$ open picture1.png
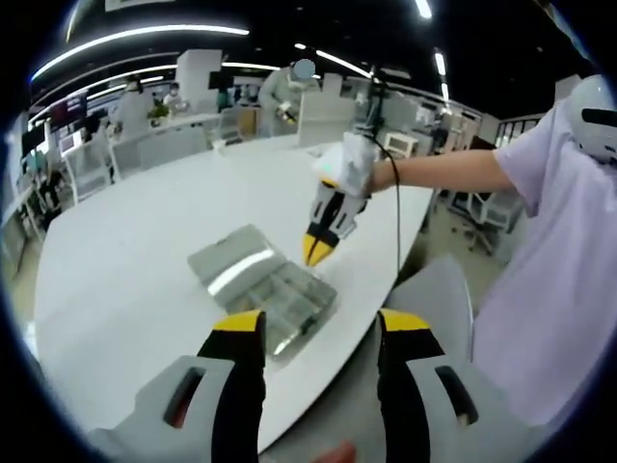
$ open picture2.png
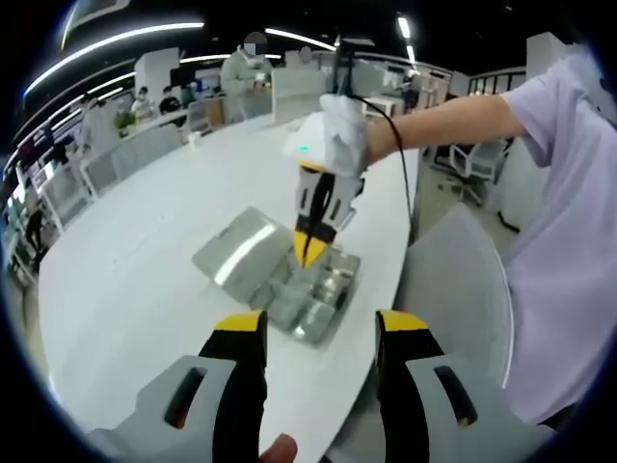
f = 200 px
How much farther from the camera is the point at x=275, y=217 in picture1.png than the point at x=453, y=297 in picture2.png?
35.0 centimetres.

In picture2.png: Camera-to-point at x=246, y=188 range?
Around 58.3 centimetres.

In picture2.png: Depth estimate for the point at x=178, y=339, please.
Around 24.2 centimetres.

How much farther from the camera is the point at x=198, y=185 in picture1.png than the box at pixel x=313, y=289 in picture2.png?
40.4 centimetres.

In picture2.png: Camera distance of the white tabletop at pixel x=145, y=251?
Around 37.0 centimetres.

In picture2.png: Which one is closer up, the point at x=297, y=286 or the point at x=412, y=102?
The point at x=297, y=286.

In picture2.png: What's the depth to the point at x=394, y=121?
Around 23.6 centimetres.

